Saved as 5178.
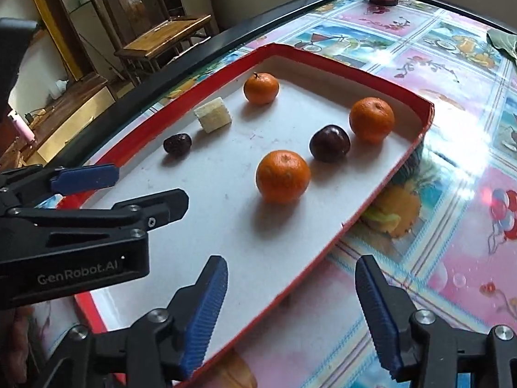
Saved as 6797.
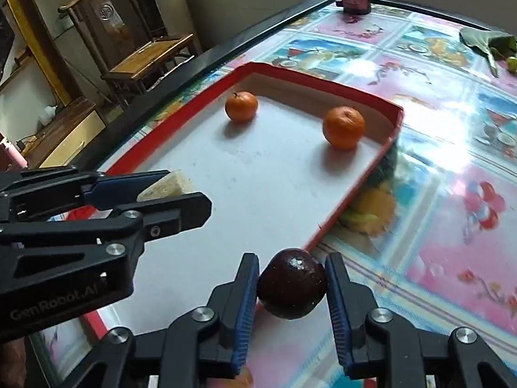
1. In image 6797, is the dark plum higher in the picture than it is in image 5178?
no
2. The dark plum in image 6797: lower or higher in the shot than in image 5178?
lower
